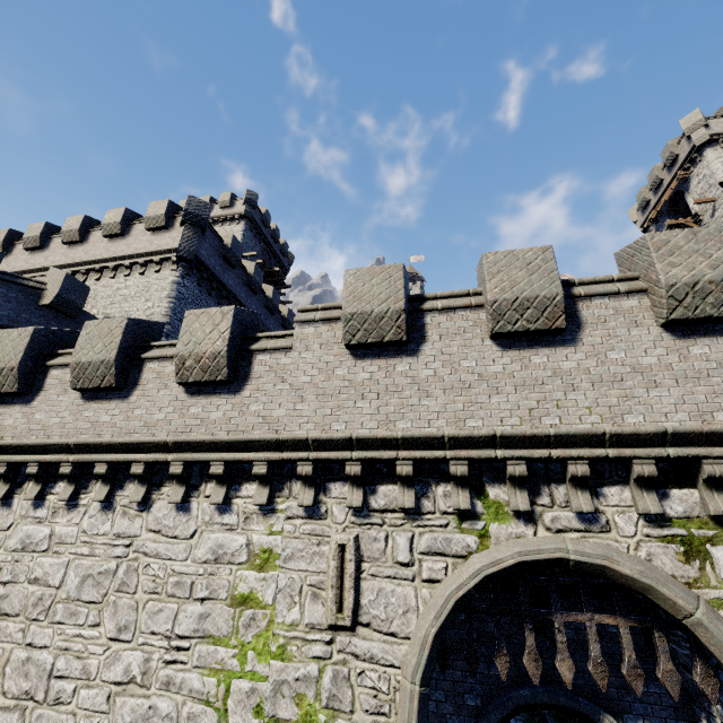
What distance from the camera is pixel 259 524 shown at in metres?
7.41

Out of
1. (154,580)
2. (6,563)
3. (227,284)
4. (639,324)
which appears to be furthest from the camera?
(227,284)

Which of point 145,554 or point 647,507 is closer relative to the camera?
point 647,507

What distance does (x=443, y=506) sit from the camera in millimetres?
6773

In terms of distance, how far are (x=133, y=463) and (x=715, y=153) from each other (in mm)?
44163

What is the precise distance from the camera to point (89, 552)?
797 cm

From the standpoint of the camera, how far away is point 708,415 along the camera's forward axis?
5996 millimetres

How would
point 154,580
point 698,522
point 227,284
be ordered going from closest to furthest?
point 698,522
point 154,580
point 227,284

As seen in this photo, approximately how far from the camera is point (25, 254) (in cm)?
2280

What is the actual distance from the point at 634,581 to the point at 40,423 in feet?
42.4

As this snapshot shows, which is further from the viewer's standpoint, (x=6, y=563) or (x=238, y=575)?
(x=6, y=563)

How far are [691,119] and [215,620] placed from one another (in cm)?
4591

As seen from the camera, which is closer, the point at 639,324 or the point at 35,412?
the point at 639,324

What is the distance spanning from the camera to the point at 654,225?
122ft

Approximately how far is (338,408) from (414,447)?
1724 millimetres

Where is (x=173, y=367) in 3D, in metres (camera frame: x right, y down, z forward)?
(-4.61, 0.15, 8.86)

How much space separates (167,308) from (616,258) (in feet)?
63.0

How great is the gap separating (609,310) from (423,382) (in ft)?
12.7

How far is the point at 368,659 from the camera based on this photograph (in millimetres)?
6102

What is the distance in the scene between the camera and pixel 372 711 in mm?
5824

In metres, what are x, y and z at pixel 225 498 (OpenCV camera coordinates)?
(-2.89, 2.92, 7.68)

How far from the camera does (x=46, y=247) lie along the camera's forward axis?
2258 centimetres

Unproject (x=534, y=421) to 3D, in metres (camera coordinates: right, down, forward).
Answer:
(3.14, 1.09, 6.54)
